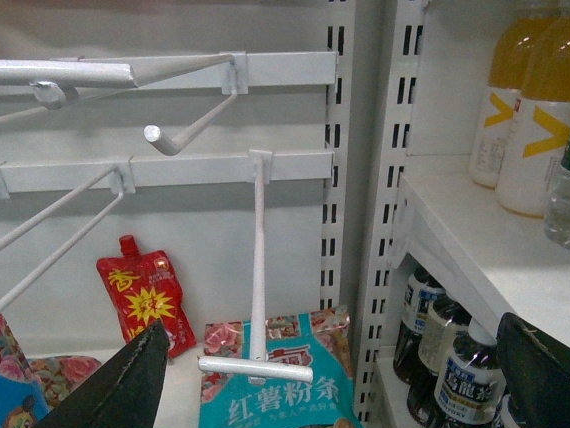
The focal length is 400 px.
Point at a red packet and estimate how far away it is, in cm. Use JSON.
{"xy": [141, 282], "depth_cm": 50.3}
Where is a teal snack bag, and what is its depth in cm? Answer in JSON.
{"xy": [6, 404], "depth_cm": 32.2}
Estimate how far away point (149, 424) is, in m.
0.088
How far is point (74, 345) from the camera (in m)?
0.550
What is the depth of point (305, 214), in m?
0.505
